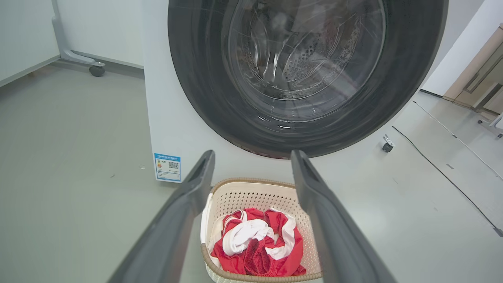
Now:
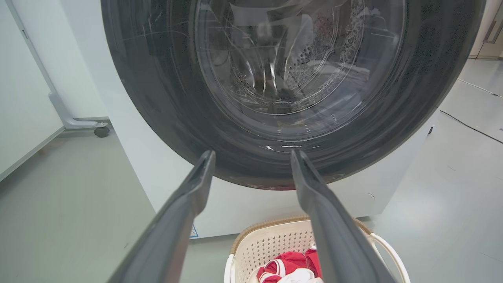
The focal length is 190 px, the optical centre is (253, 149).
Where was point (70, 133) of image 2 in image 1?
[64, 64]
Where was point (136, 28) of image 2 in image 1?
[191, 0]
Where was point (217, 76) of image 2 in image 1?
[237, 53]
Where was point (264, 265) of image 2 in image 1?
[230, 214]
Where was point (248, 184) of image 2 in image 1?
[236, 144]
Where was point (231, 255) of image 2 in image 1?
[209, 195]
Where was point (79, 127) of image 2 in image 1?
[75, 61]
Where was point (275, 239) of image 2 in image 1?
[244, 194]
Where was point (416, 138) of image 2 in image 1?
[368, 143]
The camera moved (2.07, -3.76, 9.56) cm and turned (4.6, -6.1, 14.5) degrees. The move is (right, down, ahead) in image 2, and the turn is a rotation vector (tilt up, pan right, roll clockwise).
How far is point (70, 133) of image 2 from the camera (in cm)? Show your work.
Match in image 1: (64, 64)
Lens distortion: too large to triangulate
Estimated depth ≈ 105.0 cm
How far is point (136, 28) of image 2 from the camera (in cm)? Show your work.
Match in image 1: (191, 0)
Lens distortion: too large to triangulate
Estimated depth ≈ 20.9 cm
